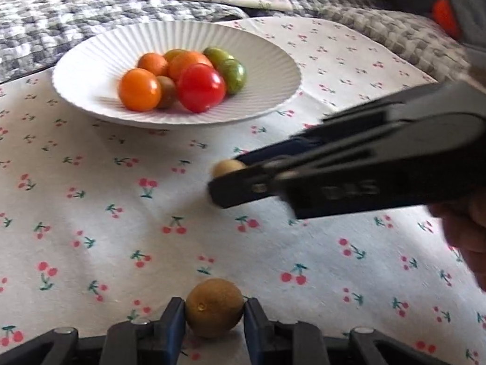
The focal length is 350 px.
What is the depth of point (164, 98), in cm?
26.7
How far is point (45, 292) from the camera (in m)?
0.173
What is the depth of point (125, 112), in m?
0.241
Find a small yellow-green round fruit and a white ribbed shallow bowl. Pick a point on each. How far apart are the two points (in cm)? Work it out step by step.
Small yellow-green round fruit: pixel (215, 301), depth ≈ 14.0 cm
White ribbed shallow bowl: pixel (88, 75), depth ≈ 27.5 cm
Difference in the image plane ≈ 19.8 cm
Depth difference = 27.5 - 14.0 = 13.5 cm
Straight-line distance = sqrt(difference in the image plane^2 + depth difference^2) = sqrt(19.8^2 + 13.5^2) = 24.0 cm
